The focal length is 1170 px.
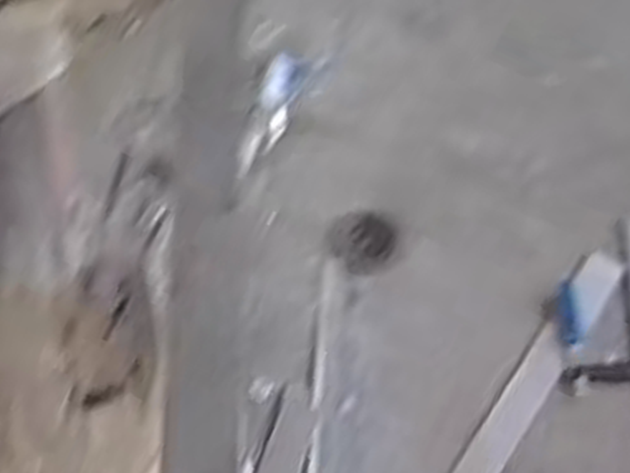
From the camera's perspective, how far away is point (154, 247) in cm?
160.5

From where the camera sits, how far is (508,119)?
178.9 cm

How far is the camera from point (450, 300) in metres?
1.634

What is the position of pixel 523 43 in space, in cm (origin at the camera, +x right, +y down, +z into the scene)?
(35.0, -32.4, 199.2)

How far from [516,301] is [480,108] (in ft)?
1.053

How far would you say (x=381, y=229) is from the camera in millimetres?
1682

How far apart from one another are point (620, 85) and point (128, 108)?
753 millimetres

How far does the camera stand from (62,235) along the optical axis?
1.751m

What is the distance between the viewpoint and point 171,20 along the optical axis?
173.7 cm

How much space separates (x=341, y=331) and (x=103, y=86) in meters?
0.521

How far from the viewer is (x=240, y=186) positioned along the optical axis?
1760 millimetres

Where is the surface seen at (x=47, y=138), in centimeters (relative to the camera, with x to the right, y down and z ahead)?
(-40.5, -14.9, 176.7)

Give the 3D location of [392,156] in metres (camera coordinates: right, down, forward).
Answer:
(0.117, -0.121, 1.782)

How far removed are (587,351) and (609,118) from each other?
1.339ft

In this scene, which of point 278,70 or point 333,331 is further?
point 278,70

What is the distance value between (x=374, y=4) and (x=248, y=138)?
0.336 metres

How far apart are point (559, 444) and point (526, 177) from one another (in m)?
0.440

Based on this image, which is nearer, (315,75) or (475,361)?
(475,361)

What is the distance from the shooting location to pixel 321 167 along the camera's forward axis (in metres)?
1.778

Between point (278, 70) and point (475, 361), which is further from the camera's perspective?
point (278, 70)

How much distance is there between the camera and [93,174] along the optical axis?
5.723 feet
